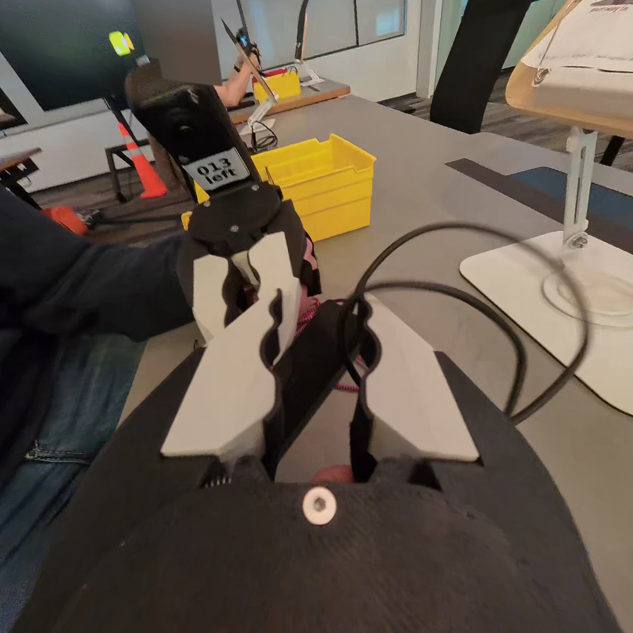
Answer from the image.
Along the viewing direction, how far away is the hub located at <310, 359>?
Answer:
29.3 centimeters or so.
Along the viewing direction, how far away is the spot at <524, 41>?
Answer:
386.1 centimeters or so.
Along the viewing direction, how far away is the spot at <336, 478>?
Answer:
20.2 centimeters or so.
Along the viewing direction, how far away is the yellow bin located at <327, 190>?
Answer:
39.4 centimeters or so.
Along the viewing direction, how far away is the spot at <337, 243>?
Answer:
43.2 centimeters or so.
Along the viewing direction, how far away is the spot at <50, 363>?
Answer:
35.9 centimeters or so.
